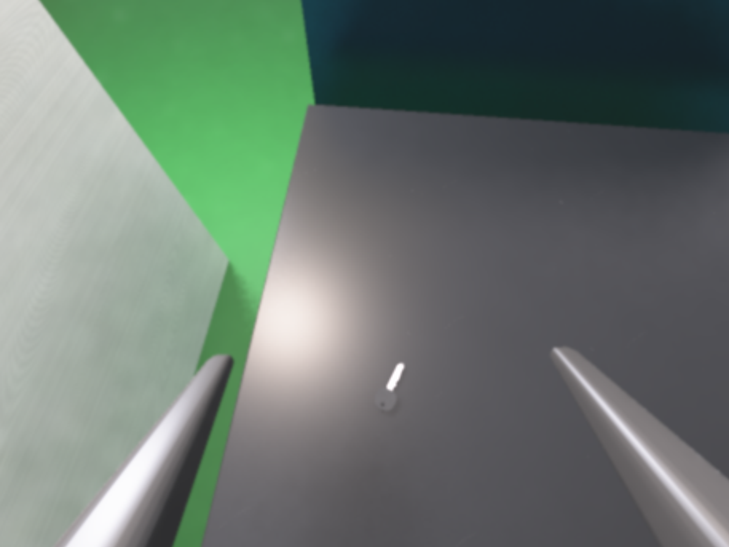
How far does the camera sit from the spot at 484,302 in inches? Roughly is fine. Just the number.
16

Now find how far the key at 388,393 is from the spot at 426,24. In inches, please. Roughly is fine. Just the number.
21

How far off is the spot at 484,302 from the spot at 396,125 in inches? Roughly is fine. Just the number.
12

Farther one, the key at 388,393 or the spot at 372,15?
spot at 372,15

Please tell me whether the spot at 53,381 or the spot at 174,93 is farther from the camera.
spot at 174,93

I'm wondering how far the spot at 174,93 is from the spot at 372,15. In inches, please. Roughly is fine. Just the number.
53

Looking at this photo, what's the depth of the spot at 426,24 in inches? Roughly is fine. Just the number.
20

